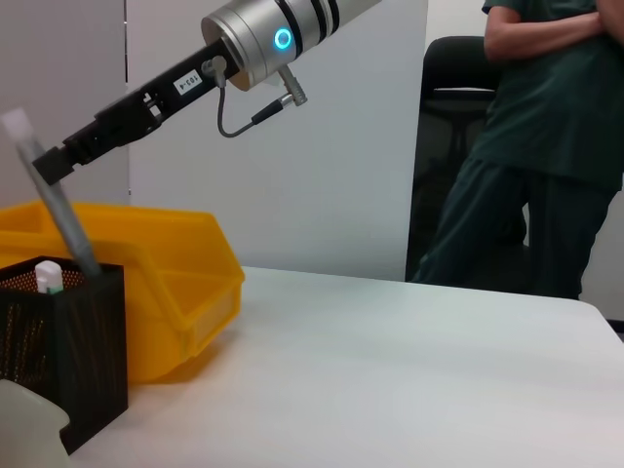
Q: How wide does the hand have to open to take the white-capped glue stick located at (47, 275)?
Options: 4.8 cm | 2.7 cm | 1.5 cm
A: 1.5 cm
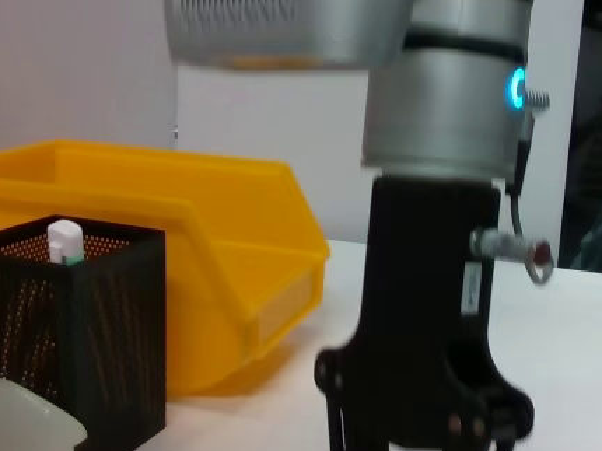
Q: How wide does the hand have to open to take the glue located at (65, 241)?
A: 1.5 cm
